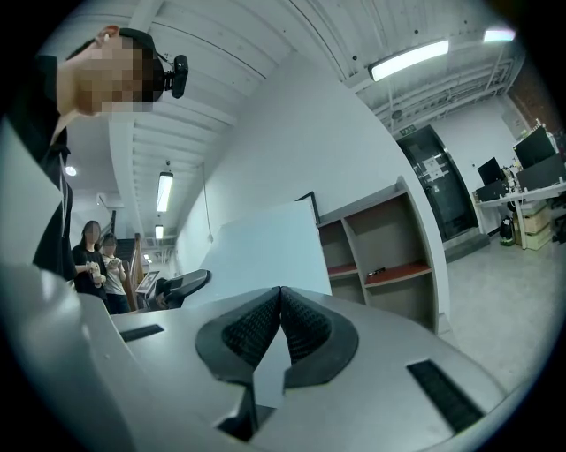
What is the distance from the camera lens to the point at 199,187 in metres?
1.927

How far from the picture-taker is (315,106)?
67.5 centimetres

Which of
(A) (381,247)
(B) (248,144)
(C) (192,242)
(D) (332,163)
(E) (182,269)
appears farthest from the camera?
(E) (182,269)

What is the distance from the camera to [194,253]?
7.249ft

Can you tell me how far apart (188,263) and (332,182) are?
10.761 ft

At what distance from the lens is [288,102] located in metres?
0.804

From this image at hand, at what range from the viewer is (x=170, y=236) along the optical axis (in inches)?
142.83

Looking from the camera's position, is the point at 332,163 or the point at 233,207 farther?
the point at 233,207

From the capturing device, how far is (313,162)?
70.8cm

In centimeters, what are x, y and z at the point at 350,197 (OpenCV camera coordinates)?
(31.9, -12.5, 58.7)

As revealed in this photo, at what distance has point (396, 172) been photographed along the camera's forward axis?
1.471 ft

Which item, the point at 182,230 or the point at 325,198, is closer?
the point at 325,198

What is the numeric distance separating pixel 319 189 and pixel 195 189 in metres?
2.234

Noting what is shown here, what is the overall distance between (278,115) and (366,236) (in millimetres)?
1042

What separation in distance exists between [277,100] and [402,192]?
115.0 centimetres

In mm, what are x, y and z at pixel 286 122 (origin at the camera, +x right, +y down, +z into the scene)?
(19, -728, 823)

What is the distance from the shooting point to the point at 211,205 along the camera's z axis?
160.3 centimetres

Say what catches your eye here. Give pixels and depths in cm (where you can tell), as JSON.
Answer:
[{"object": "thin panel", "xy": [266, 252]}, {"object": "shelf", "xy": [389, 248], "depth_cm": 47.8}]
